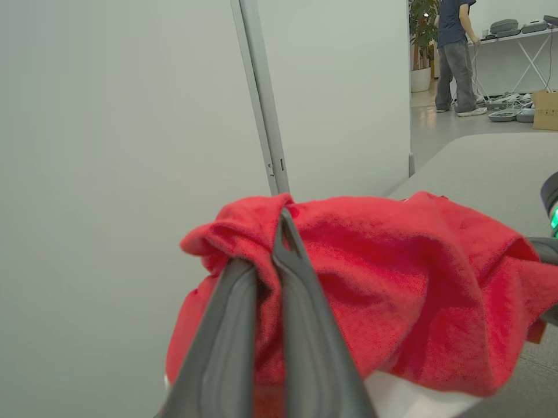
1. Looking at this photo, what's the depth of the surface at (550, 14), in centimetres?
Its depth is about 269.5 cm.
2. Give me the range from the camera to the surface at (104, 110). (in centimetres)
It's 45.1 cm away.
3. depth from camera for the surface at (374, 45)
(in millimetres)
It's roughly 1069 mm from the lens.
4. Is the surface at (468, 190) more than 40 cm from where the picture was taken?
yes
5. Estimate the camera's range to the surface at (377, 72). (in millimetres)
The depth is 1113 mm.
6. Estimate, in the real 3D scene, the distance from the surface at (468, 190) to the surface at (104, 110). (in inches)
approx 32.5 in
